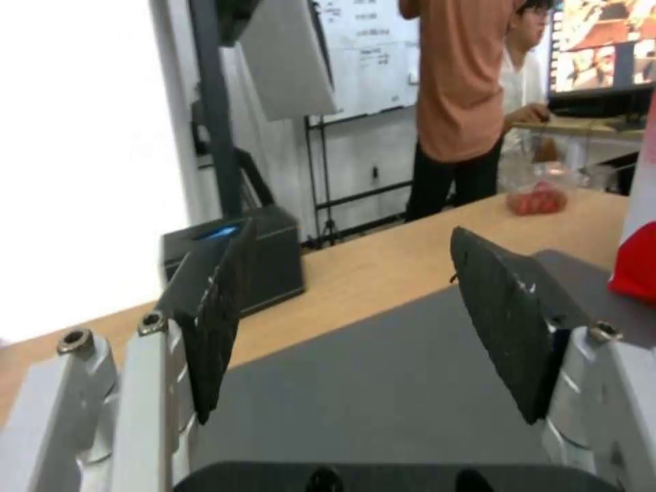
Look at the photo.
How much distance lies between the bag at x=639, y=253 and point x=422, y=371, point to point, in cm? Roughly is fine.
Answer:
Around 29 cm
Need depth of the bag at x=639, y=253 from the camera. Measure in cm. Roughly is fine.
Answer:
Around 40 cm
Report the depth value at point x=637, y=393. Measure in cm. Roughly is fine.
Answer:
Around 7 cm
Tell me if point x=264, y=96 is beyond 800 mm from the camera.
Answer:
Yes
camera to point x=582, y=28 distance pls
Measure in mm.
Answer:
Around 1249 mm
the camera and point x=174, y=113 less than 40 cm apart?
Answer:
No
